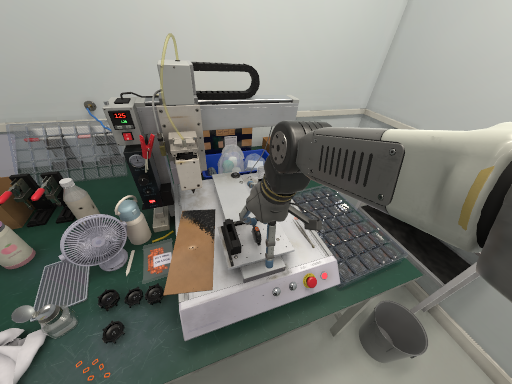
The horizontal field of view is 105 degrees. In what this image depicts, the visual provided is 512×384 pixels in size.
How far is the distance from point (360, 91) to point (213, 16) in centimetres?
108.4

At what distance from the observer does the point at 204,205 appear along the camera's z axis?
2.247 feet

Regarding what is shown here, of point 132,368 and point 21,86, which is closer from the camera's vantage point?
point 132,368

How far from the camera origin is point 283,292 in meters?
0.495

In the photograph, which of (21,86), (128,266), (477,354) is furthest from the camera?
(477,354)

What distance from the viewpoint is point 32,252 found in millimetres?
631

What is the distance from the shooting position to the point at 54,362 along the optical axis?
0.444m

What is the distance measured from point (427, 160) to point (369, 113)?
167.2 cm

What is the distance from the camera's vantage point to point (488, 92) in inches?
35.52

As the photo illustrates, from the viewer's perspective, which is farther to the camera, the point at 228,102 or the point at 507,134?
the point at 228,102

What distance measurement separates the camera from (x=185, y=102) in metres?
0.489

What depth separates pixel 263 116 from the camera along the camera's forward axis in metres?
0.655

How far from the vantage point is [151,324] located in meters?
0.513

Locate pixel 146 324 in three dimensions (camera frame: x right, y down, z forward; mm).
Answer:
(-289, 349, 512)

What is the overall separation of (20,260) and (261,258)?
0.751 metres

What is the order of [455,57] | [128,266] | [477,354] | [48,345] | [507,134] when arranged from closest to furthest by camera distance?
[507,134] → [48,345] → [128,266] → [455,57] → [477,354]

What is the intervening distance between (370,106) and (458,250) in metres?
1.085

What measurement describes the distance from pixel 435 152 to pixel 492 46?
1391 millimetres

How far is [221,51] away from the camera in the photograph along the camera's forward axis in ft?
3.253

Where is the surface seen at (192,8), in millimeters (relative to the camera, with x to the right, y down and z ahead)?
(-282, -814, 862)

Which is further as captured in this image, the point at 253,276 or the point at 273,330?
the point at 273,330

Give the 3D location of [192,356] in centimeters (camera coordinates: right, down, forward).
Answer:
(-15.3, 39.6, 46.8)

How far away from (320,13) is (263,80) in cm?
43.3
